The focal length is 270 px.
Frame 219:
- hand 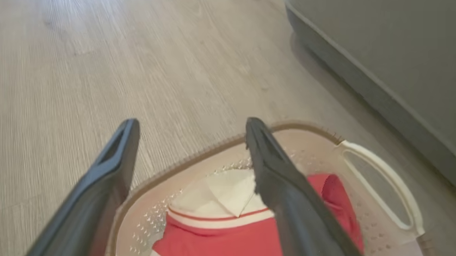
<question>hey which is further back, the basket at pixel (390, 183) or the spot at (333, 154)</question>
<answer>The spot at (333, 154).</answer>
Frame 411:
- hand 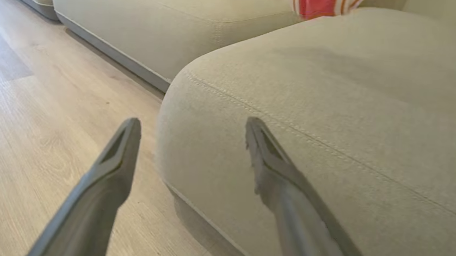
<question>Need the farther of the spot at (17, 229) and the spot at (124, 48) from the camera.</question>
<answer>The spot at (124, 48).</answer>
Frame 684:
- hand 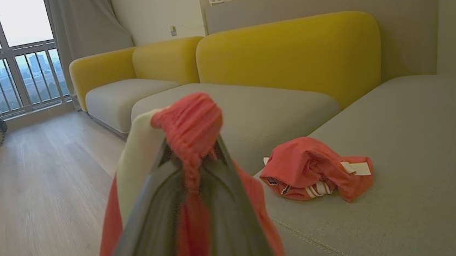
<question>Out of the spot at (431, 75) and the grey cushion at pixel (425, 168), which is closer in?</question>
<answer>The grey cushion at pixel (425, 168).</answer>
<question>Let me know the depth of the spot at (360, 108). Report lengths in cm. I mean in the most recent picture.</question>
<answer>About 94.5 centimetres.</answer>
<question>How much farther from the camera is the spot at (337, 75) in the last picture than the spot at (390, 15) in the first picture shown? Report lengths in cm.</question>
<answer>84.5 centimetres.</answer>
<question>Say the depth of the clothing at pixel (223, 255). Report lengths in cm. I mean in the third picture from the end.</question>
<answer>About 31.4 centimetres.</answer>
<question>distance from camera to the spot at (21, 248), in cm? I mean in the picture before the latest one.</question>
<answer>About 47.5 centimetres.</answer>
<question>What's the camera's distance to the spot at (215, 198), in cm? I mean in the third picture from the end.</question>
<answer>About 35.3 centimetres.</answer>
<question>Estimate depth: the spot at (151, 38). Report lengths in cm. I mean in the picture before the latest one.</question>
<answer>About 79.3 centimetres.</answer>
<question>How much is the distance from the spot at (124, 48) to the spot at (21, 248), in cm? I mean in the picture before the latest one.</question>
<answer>About 68.2 centimetres.</answer>
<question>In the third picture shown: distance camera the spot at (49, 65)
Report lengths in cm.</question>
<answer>About 314.8 centimetres.</answer>
